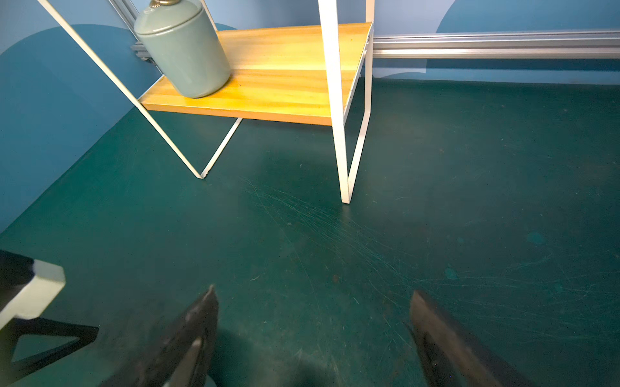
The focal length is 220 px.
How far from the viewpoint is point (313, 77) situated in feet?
0.881

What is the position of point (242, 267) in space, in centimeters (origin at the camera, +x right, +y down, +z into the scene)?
(-9.9, 11.4, 32.0)

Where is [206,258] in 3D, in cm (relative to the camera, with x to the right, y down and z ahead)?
(-15.9, 10.7, 33.6)

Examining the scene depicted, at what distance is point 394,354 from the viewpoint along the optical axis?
239mm

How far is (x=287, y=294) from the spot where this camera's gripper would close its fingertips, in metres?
0.215

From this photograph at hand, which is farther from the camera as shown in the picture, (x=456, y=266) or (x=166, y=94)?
(x=166, y=94)

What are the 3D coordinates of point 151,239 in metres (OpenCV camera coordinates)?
(-0.270, 0.087, 0.372)

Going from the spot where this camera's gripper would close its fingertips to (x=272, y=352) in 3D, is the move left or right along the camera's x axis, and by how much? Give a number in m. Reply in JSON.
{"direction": "left", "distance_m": 0.045}

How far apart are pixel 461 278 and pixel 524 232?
107 mm

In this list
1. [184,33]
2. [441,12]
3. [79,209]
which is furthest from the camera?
[79,209]

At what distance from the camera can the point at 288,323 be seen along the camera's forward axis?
27.1 centimetres

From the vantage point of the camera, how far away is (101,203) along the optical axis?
43.7 centimetres

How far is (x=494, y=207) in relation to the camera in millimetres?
307

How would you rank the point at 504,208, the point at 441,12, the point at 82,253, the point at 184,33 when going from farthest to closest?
the point at 441,12 > the point at 82,253 > the point at 504,208 > the point at 184,33

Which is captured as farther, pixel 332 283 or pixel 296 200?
pixel 296 200

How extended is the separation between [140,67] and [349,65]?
0.724 m

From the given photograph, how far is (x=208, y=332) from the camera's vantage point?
8.3cm

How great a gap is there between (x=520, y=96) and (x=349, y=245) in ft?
1.409

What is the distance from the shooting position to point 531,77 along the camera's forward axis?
1.359ft

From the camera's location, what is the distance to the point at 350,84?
250 millimetres

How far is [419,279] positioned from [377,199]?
119mm

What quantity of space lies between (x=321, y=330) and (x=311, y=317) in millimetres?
18

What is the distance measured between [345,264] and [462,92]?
1.339 ft

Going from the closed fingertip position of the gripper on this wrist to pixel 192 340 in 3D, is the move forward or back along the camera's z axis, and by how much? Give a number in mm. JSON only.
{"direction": "back", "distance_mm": 19}

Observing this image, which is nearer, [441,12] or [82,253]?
[82,253]

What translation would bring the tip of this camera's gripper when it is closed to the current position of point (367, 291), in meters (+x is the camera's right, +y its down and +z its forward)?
(0.074, 0.075, 0.181)

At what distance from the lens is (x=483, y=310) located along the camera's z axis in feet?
0.809
